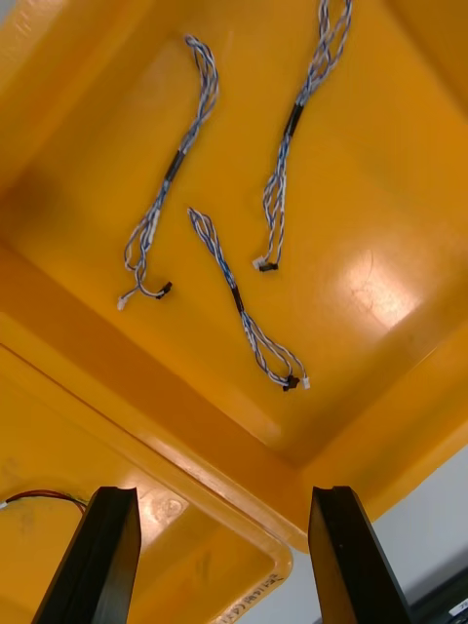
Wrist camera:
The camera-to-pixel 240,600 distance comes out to 0.279m.
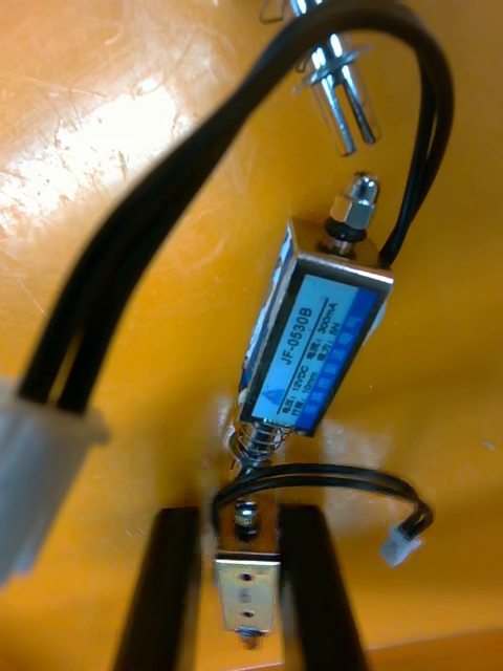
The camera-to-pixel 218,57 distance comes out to 0.055m.
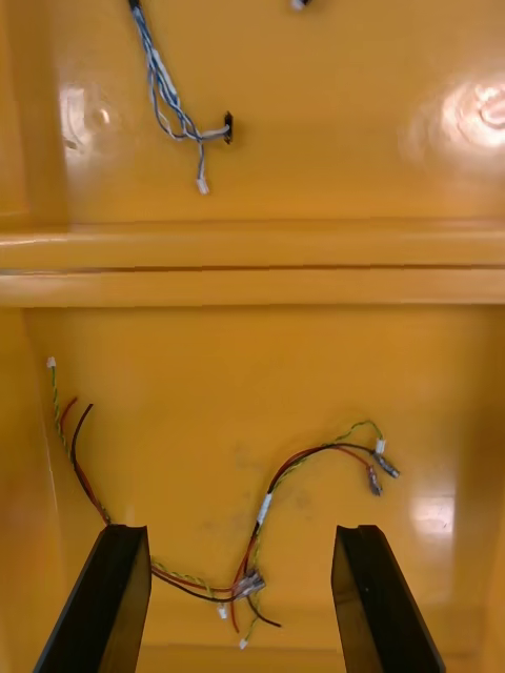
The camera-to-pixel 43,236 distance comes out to 0.176m.
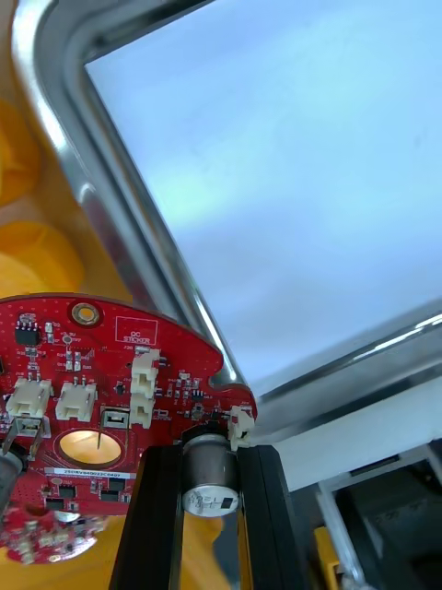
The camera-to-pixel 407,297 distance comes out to 0.232m.
